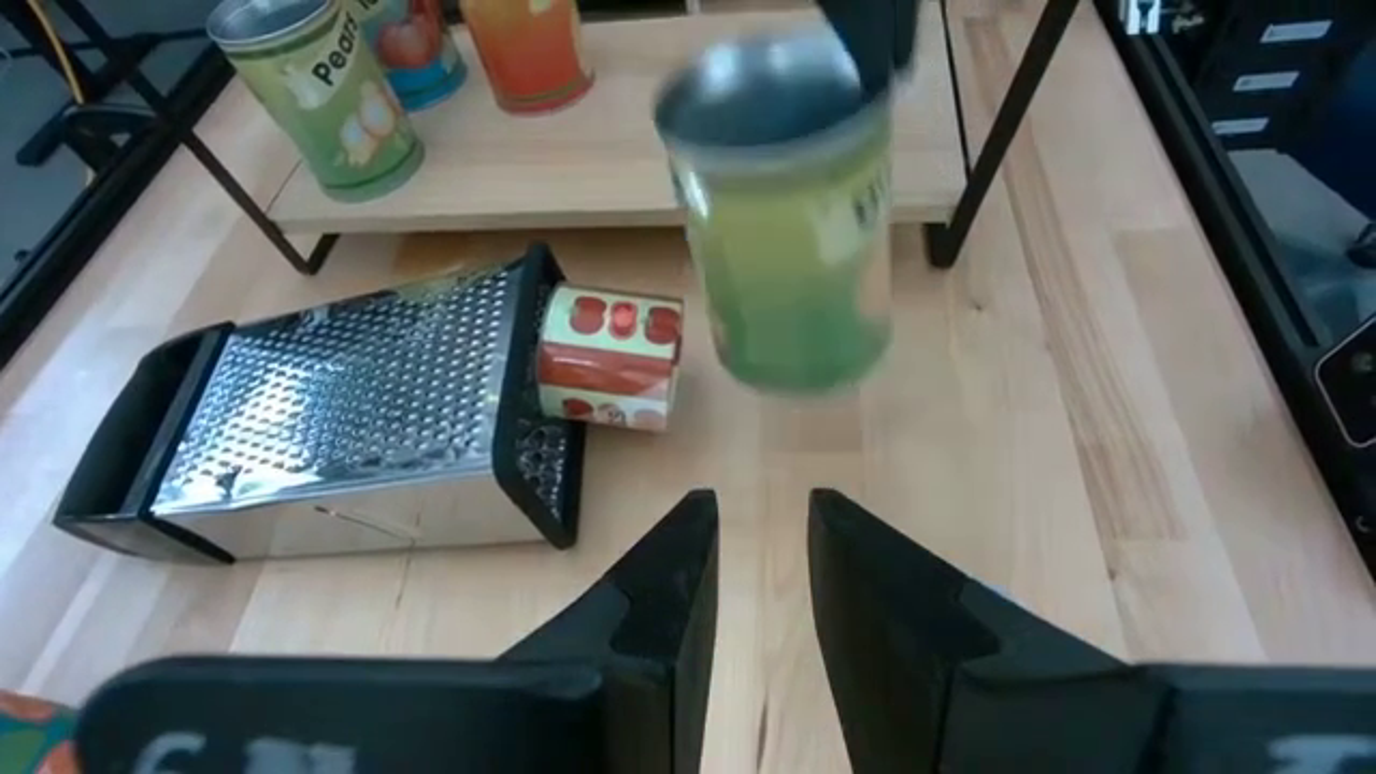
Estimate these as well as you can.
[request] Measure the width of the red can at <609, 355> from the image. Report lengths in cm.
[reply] 5.9 cm
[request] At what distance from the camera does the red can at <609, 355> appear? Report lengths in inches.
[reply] 11.7 in
